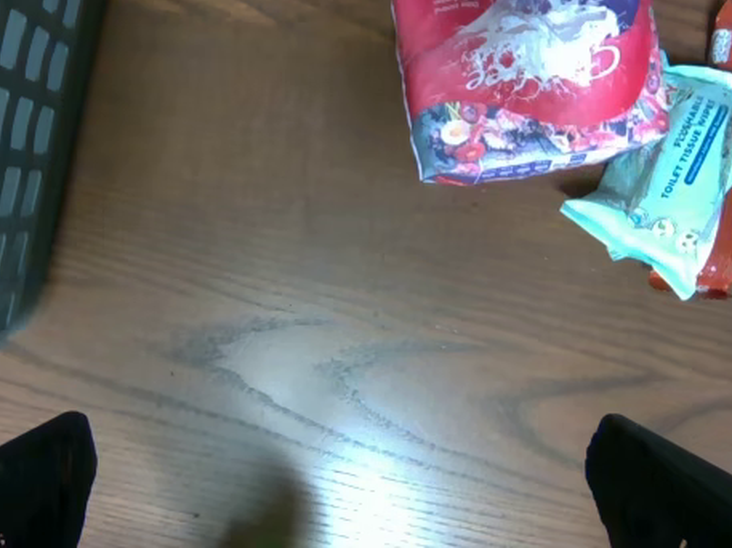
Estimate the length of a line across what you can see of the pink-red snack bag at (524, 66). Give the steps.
Actual size ≈ 13.3 cm
Opposite edges: (405, 81), (659, 51)
Size in pixels = √((659 - 405)² + (81 - 51)²) = 256 px
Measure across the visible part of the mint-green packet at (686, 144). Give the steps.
Actual size ≈ 11.7 cm
Opposite edges: (624, 257), (727, 73)
Size in pixels = √((727 - 624)² + (257 - 73)²) = 211 px
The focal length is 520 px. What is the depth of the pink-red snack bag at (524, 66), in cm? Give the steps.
Distance = focal length × actual size / size in pixels = 520 × 13.3 / 256 = 27.0 cm
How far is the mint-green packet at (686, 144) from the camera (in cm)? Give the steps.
Distance = focal length × actual size / size in pixels = 520 × 11.7 / 211 = 28.8 cm
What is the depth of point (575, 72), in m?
0.27
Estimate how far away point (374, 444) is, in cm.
34.4
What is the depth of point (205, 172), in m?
0.34
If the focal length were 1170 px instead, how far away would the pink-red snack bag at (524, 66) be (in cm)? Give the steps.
Distance = focal length × actual size / size in pixels = 1170 × 13.3 / 256 = 60.8 cm
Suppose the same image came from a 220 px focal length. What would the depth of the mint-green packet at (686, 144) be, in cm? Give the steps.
Distance = focal length × actual size / size in pixels = 220 × 11.7 / 211 = 12.2 cm
